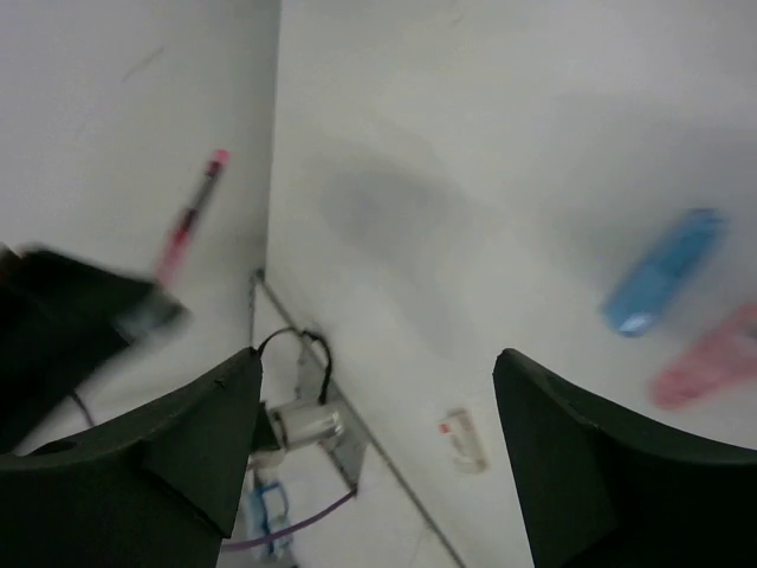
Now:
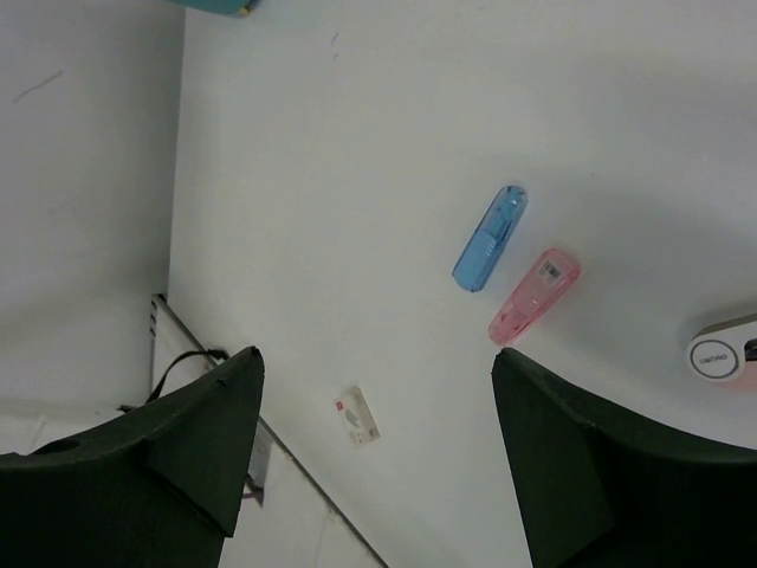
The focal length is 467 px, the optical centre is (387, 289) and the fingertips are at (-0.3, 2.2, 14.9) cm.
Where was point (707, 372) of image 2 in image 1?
out of view
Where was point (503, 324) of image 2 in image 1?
[669, 384]
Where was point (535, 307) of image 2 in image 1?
[718, 374]
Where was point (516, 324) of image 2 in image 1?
[687, 388]
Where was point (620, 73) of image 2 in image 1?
out of view
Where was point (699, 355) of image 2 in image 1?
out of view
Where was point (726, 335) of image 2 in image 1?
out of view
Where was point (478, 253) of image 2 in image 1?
[643, 293]
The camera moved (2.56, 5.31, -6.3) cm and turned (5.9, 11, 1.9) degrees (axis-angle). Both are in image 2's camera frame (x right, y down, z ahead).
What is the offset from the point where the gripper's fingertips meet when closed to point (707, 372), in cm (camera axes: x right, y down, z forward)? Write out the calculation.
Same point in image 1: out of view, so can't triangulate
Depth by eye ≈ 24.1 cm
Right of the camera ≈ 16.8 cm
Down from the camera ≈ 4.3 cm
From the fingertips = (right, down, depth) - fingertips = (16.8, 4.3, 24.1) - (-0.3, 2.2, 14.9) = (17.1, 2.1, 9.2) cm
Between the fingers? no
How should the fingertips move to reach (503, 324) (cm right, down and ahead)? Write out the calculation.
Same point in image 1: (669, 384)
Lens distortion: small
With the camera's turn undone = (669, 384) rotated by (-5.9, -11, -1.9) degrees = (567, 417)
Disparity in y = 417 - 324 = 93 px
Pixels from centre = 417 - 289 = 128 px
Depth = (focal length · move down - pixels from centre · move ahead) / disparity = (467 · 5.31 - 128 · (-6.3)) / 93 = (2479.77 - (-806.4)) / 93 = 3286.17 / 93 = 35.3 cm
Right of the camera = (x - centre x) · depth / focal length = (503 - 387) · 35.3 / 467 = 8.8 cm
Down from the camera = (y - centre y) · depth / focal length = (324 - 289) · 35.3 / 467 = 2.6 cm
From the fingertips = (right, down, depth) - fingertips = (8.8, 2.6, 35.3) - (-0.3, 2.2, 14.9) = (9.1, 0.4, 20.4) cm
Between the fingers? no
